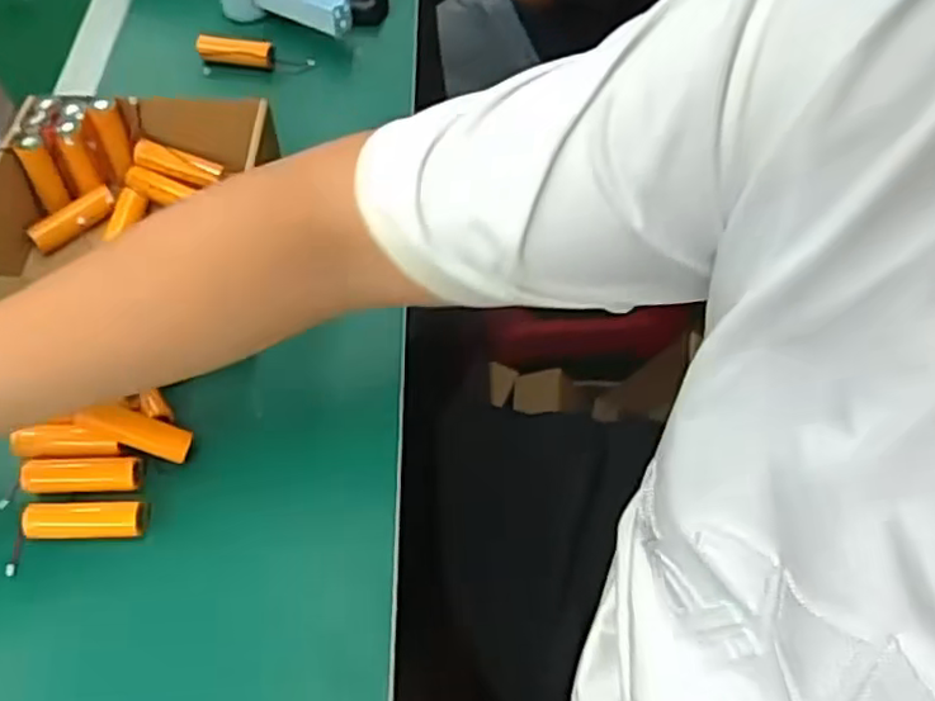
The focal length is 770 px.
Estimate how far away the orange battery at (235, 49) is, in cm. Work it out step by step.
Endpoints: (195, 48), (274, 56)
Real size: about 7.3 cm
Size in the image = sqrt((274 - 195)^2 + (56 - 48)^2) = 79 px
Distance = focal length * real size / size in the image = 770 * 7.3 / 79 = 71.2 cm
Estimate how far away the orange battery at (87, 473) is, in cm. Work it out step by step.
Endpoints: (19, 477), (142, 474)
Real size: about 8.0 cm
Size in the image = sqrt((142 - 19)^2 + (477 - 474)^2) = 123 px
Distance = focal length * real size / size in the image = 770 * 8.0 / 123 = 50.1 cm
